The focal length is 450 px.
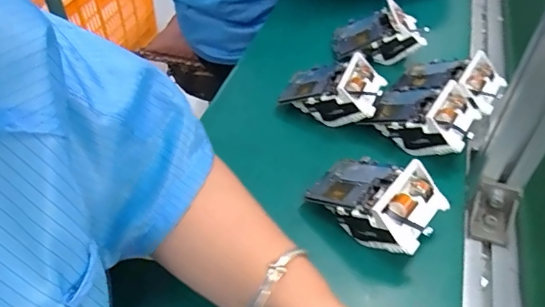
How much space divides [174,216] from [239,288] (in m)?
0.067

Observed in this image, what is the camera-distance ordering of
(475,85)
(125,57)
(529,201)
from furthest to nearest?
(475,85) → (529,201) → (125,57)

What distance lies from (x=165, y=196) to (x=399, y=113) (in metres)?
0.282

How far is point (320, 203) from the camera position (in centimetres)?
42.5

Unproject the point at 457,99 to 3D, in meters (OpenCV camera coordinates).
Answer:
(0.200, -0.058, 0.489)

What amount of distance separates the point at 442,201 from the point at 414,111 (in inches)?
4.46

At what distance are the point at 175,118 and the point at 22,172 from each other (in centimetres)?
13.7

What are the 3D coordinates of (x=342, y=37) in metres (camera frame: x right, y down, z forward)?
(0.098, -0.161, 0.630)

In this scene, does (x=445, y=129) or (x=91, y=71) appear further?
(x=445, y=129)

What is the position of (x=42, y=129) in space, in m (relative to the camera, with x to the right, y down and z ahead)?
(-0.102, -0.010, 0.201)

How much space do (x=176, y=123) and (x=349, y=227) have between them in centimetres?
18.3

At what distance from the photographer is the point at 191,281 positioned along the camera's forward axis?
0.335m

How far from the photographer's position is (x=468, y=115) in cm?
49.2

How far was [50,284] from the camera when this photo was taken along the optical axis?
0.208m

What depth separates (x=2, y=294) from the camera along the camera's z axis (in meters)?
0.197

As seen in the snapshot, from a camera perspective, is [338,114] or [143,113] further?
[338,114]

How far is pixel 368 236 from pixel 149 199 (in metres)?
0.192

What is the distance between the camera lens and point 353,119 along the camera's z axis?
50.4cm

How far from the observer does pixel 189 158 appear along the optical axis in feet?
1.050

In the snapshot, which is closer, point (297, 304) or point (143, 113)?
point (297, 304)

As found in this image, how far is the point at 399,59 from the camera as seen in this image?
614 mm

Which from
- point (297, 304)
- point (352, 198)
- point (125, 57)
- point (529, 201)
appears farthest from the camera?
point (529, 201)

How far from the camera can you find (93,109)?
0.863 feet
